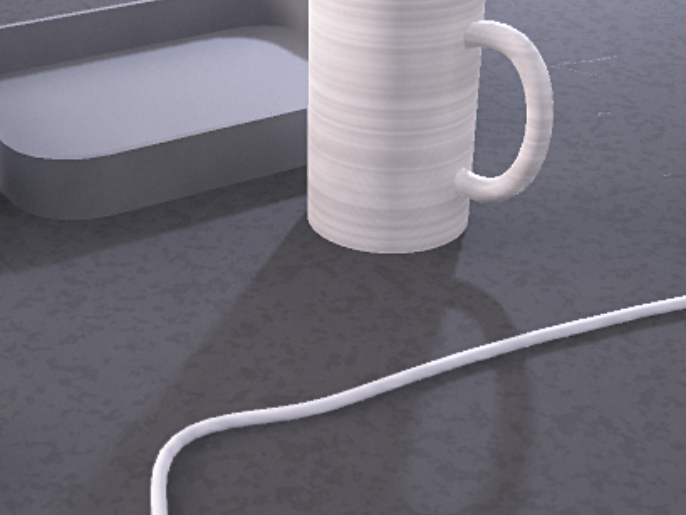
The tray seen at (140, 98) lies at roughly 650 mm from the camera.
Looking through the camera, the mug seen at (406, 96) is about 480 mm away.
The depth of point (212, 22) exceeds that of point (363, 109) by 255 mm.
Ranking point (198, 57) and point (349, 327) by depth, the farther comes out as point (198, 57).
